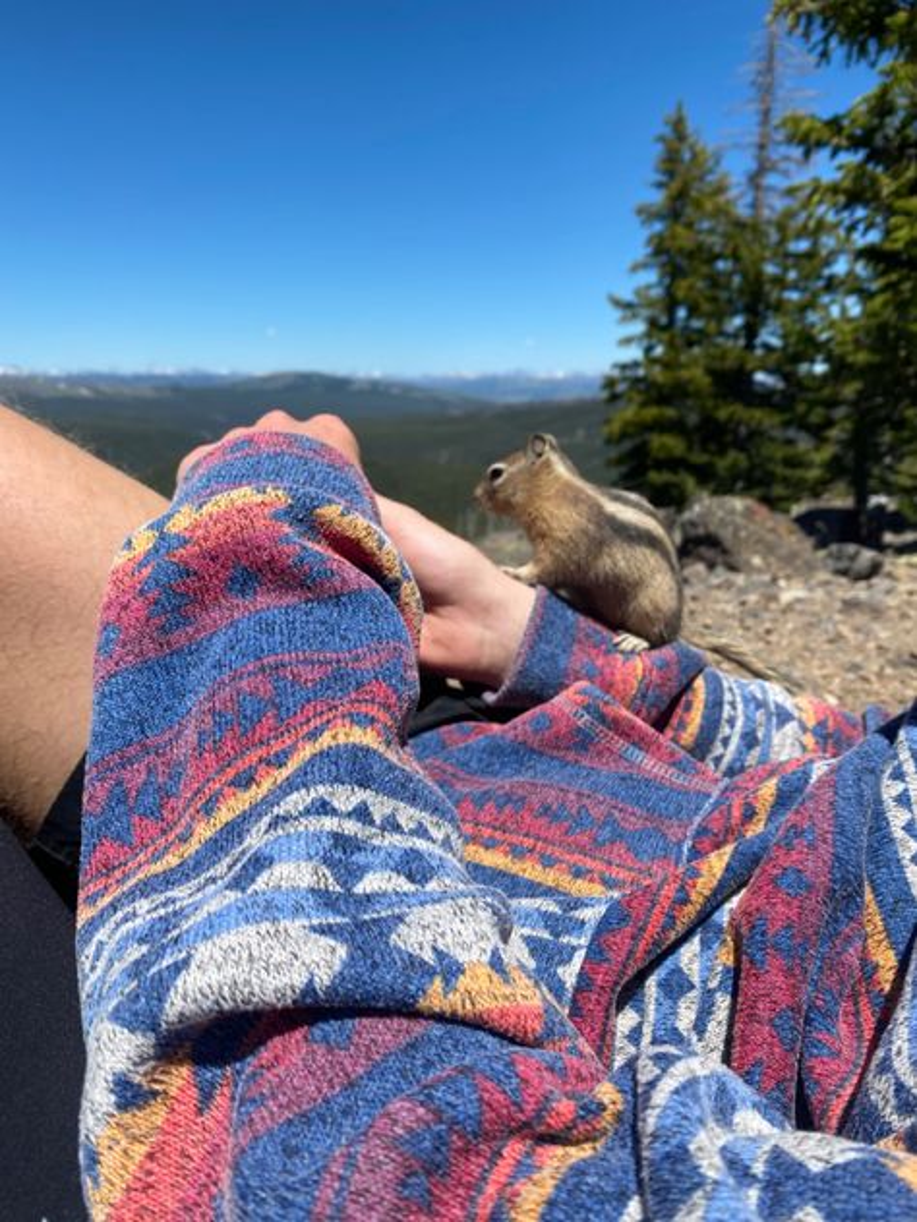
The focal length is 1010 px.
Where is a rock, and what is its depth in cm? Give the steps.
Position in the image: (741, 538)
Endpoints: (678, 521), (813, 555)
Apparent size = sqrt((813 - 678)^2 + (555 - 521)^2) = 139 px
Physical size ≈ 44.7 cm
Distance from the camera = focal length * physical size / apparent size = 1010 * 44.7 / 139 = 324.8 cm
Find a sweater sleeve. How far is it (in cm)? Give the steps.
Position in the image: (287, 880)
Endpoints: (223, 445), (339, 1217)
Apparent size = sqrt((339 - 223)^2 + (1217 - 445)^2) = 781 px
Physical size ≈ 37.0 cm
Distance from the camera = focal length * physical size / apparent size = 1010 * 37.0 / 781 = 47.8 cm
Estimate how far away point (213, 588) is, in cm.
55.9
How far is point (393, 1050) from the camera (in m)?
0.451
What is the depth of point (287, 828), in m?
0.486
